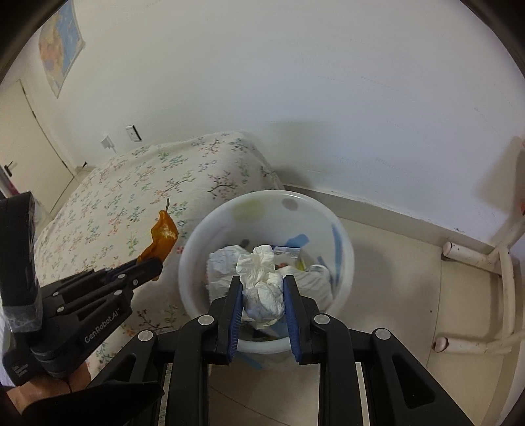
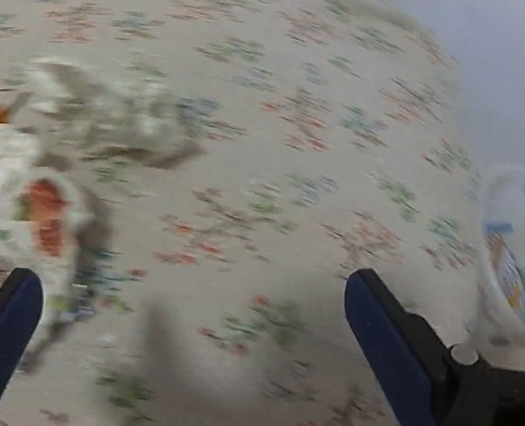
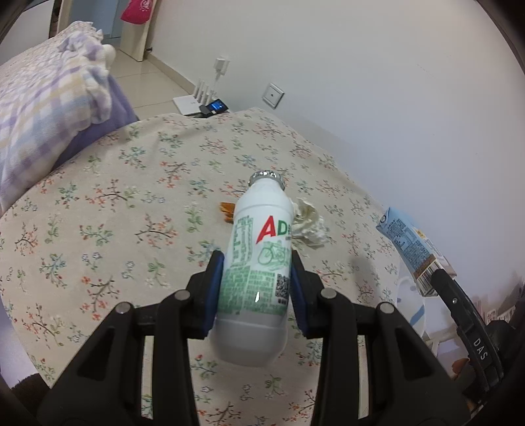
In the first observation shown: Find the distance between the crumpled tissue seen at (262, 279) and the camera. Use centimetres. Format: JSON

{"result_cm": 11.7}

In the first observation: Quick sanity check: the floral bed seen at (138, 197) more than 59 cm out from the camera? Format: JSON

{"result": false}

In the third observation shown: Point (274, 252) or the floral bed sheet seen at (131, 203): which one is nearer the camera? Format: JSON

{"result": "point (274, 252)"}

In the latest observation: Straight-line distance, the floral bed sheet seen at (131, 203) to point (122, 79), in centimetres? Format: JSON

{"result_cm": 156.1}

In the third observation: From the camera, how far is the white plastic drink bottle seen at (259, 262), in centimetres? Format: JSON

{"result_cm": 9.5}

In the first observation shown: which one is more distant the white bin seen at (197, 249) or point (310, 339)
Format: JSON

{"result": "white bin seen at (197, 249)"}

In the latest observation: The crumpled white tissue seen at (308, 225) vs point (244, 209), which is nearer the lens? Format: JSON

{"result": "point (244, 209)"}

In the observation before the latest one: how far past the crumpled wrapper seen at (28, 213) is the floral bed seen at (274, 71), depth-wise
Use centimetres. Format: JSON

{"result_cm": 12.4}

